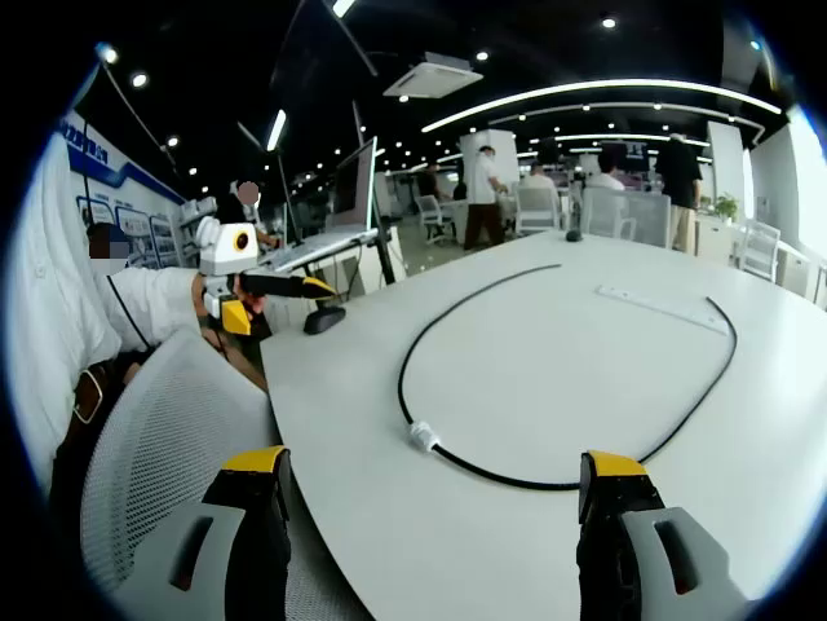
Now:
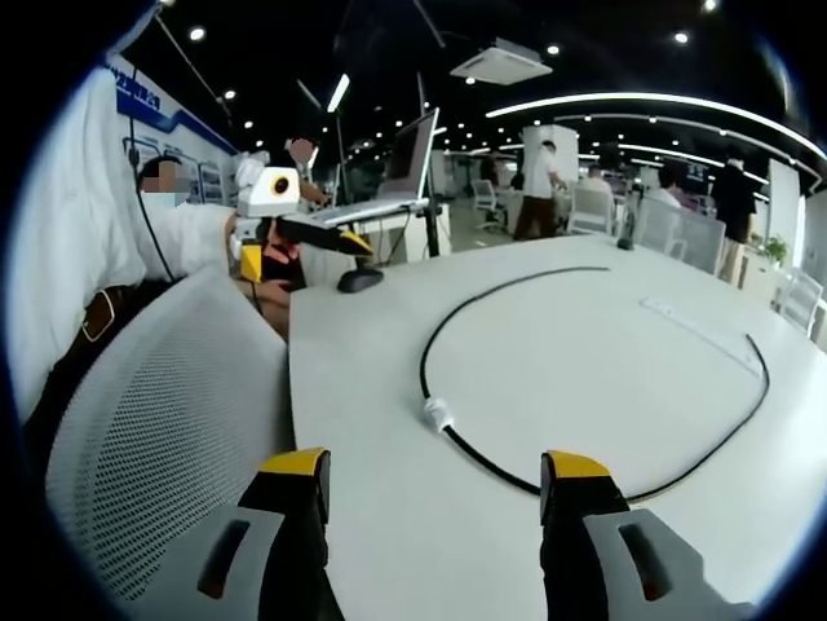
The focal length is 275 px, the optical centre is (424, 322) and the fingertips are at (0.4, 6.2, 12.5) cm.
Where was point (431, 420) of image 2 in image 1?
[418, 442]
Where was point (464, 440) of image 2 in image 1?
[454, 455]
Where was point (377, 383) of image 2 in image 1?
[361, 417]
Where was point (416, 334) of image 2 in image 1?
[388, 363]
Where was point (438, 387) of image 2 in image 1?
[419, 410]
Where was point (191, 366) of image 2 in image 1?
[186, 432]
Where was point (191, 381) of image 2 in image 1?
[189, 446]
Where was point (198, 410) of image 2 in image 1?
[202, 473]
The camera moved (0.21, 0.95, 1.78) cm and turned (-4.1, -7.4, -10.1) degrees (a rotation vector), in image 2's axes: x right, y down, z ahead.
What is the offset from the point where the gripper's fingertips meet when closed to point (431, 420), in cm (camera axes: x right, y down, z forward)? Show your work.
Match in image 1: (418, 442)
Lens distortion: small
Corrected for the turn = (418, 442) rotated by (4.1, 7.4, 10.1) degrees = (434, 420)
Parallax in x = 434 - 431 = 3 px, too small to triangulate
Estimated depth: about 23.4 cm
Right of the camera: about 0.6 cm
Down from the camera: about 8.7 cm
From the fingertips = (right, down, depth) - fingertips = (0.6, 8.7, 23.4) - (0.4, 6.2, 12.5) = (0.2, 2.5, 10.9) cm
Would closing now pinch that exact spot? no
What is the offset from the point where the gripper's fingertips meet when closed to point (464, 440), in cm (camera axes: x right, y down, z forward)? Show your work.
Match in image 1: (454, 455)
Lens distortion: small
Corrected for the turn = (454, 455) rotated by (4.1, 7.4, 10.1) degrees = (467, 440)
Parallax in x = 467 - 464 = 3 px, too small to triangulate
Estimated depth: about 21.1 cm
Right of the camera: about 3.3 cm
Down from the camera: about 9.7 cm
From the fingertips = (right, down, depth) - fingertips = (3.3, 9.7, 21.1) - (0.4, 6.2, 12.5) = (2.9, 3.5, 8.6) cm
Would closing now pinch that exact spot? no
